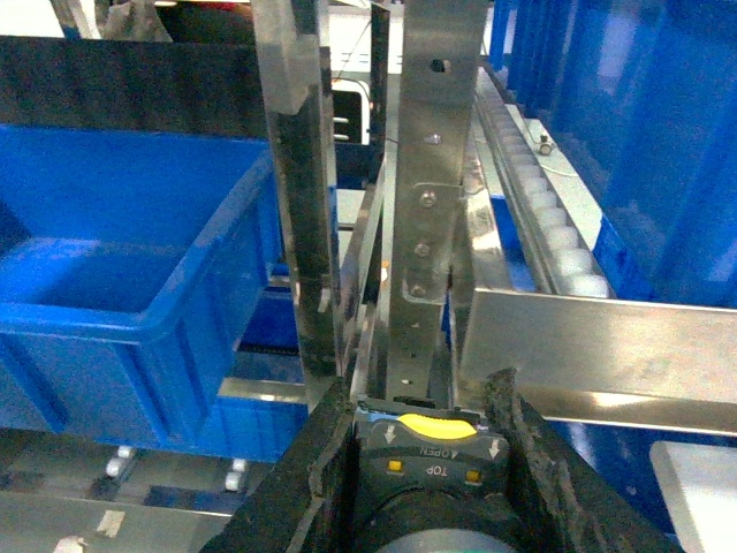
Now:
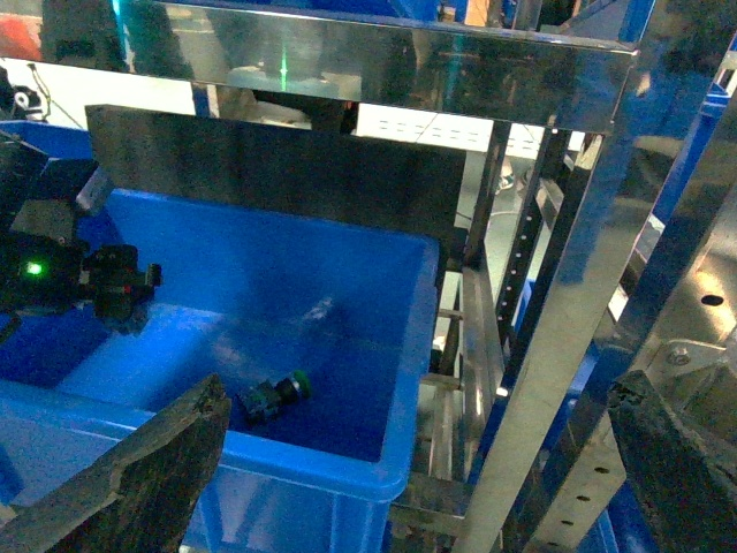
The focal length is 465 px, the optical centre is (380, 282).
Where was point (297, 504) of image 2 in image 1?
[93, 366]
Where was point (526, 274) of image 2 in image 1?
hidden
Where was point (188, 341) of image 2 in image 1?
[60, 268]
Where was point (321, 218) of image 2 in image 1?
[168, 132]
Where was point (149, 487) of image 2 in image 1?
on the gripper
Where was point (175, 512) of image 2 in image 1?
on the gripper
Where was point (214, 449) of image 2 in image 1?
on the gripper
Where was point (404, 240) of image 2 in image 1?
[247, 145]
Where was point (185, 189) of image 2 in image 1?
[30, 115]
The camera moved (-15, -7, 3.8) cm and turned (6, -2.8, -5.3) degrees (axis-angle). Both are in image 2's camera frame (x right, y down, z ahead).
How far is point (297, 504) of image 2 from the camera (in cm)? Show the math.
Same point in image 1: (93, 366)
Lens distortion: small
Corrected for the turn = (93, 366) rotated by (-6, 2.8, 5.3) degrees = (109, 388)
Shift in x = 109 - 297 = -188 px
Pixels from centre = 109 - 380 = -271 px
Depth = (focal length × move right - pixels from centre × move ahead) / shift = (465 × (-15) - (-271) × 3.8) / (-188) = (-6975 - (-1029.8)) / (-188) = -5945.2 / (-188) = 31.6 cm
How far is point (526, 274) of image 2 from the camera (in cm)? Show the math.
Same point in image 1: hidden, so can't triangulate
Estimated depth ≈ 100.6 cm
